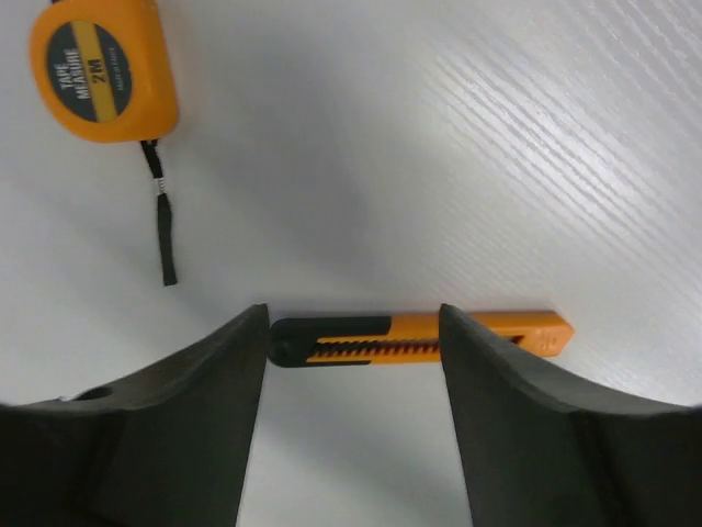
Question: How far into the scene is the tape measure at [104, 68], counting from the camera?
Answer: roughly 18.2 cm

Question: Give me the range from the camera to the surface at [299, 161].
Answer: roughly 21.7 cm

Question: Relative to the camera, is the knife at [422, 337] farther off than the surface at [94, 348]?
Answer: no

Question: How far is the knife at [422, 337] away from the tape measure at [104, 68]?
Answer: roughly 19.7 cm

